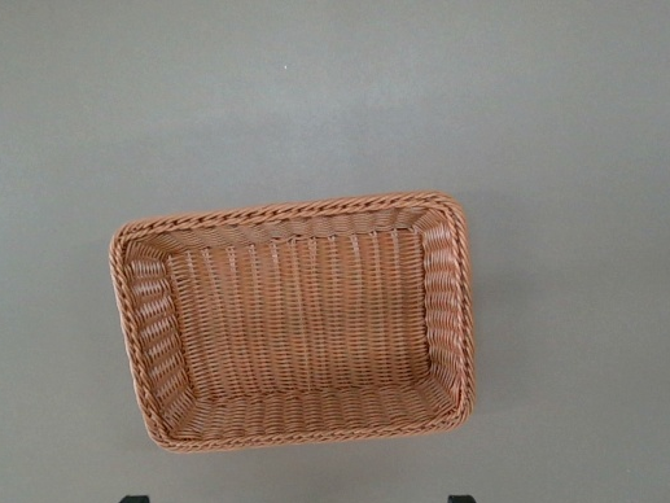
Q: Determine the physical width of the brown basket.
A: That'd be about 23.7 cm.
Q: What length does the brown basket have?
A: close to 33.6 cm
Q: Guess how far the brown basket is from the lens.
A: Depth: 54.8 cm.
